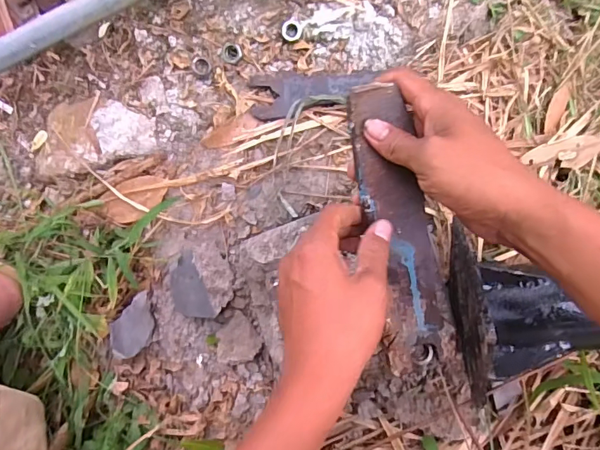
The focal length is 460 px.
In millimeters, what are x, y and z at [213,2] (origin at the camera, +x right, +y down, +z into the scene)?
(-109, -281, 578)

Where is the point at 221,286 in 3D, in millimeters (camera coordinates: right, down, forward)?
(-95, 75, 554)

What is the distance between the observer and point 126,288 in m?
0.608

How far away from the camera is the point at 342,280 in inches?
11.81

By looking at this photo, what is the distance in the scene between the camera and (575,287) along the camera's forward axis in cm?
27.7

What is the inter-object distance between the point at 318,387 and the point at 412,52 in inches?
17.27

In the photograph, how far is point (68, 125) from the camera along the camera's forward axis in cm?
59.4

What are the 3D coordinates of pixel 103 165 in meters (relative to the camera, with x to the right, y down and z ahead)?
(-0.258, -0.078, 0.603)

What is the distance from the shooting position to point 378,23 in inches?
21.36

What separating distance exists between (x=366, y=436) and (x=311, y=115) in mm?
401

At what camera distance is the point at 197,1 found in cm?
57.7

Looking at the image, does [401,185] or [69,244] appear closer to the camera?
[401,185]

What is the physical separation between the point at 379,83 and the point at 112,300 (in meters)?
0.424

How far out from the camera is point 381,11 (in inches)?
21.47

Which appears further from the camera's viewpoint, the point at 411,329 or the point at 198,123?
the point at 198,123

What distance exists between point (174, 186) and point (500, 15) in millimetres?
446

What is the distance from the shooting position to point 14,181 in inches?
23.82

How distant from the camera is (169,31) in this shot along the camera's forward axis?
0.581 metres

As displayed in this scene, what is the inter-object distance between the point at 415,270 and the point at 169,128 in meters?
0.372

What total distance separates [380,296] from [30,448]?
1.238ft
